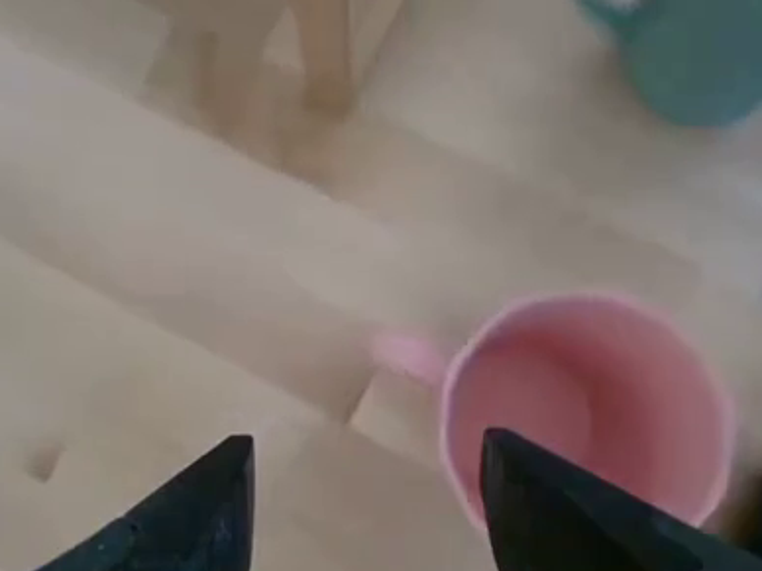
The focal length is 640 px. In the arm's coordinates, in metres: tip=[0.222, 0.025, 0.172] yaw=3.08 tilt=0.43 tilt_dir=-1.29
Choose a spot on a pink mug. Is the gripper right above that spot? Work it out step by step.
Pink mug: at (578, 373)
Where the gripper would land: (394, 412)
Gap right in the picture ≈ 0.079 m
Gap up in the picture ≈ 0.018 m
Picture right, in the arm's axes = (cos(yaw), sin(yaw)) = (cos(3.08), sin(3.08)) = (-0.998, 0.062)
Picture up, in the arm's axes = (-sin(yaw), cos(yaw)) = (-0.062, -0.998)
Move = gap right · picture right + gap up · picture up = 0.079 · (-0.998, 0.062) + 0.018 · (-0.062, -0.998) = (-0.080, -0.013) m
Target = tip + move = (0.222, 0.025) + (-0.080, -0.013) = (0.142, 0.012) m
Length of the move = √((-0.080)² + (-0.013)²) = 0.081 m
Lined up (within 0.02 m)? 0.081 ≥ 0.02, so no
